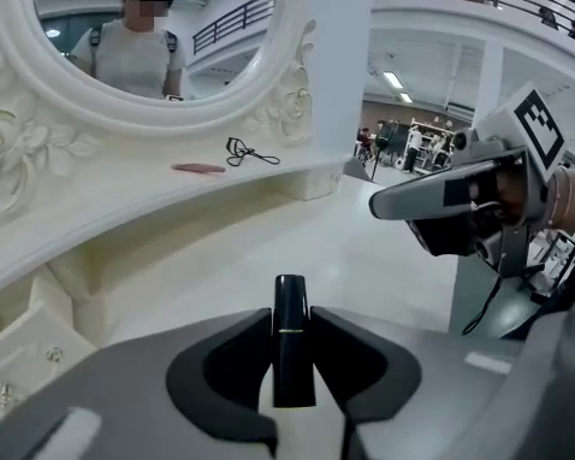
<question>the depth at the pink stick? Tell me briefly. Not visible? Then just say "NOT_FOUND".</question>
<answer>Depth: 215 millimeters.</answer>
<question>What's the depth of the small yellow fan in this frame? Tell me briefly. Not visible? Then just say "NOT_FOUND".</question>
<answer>NOT_FOUND</answer>
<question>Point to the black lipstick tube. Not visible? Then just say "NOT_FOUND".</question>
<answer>(290, 336)</answer>
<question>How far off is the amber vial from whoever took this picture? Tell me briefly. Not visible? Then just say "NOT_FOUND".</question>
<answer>NOT_FOUND</answer>
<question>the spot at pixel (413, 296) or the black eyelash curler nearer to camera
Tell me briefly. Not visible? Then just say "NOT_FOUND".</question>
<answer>The spot at pixel (413, 296), I think.</answer>
